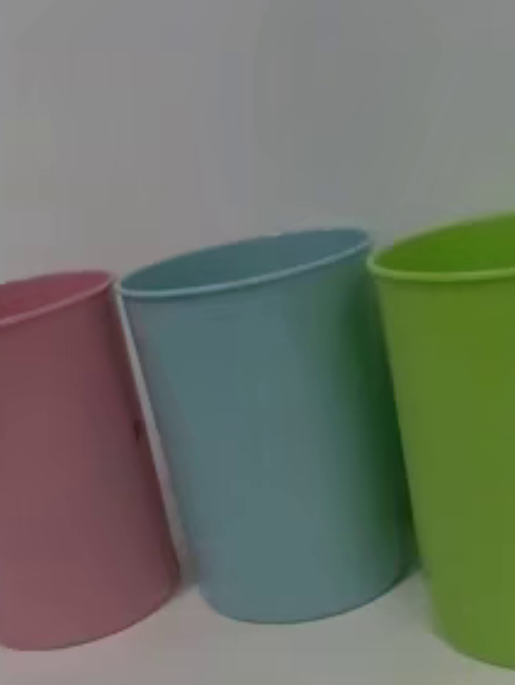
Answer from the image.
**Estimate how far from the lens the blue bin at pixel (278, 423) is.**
About 54.1 cm.

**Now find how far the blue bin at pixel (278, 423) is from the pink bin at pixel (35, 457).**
About 16.1 cm.

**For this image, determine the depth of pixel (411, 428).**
About 49.6 cm.

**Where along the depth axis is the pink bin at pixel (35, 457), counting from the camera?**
About 59.4 cm.

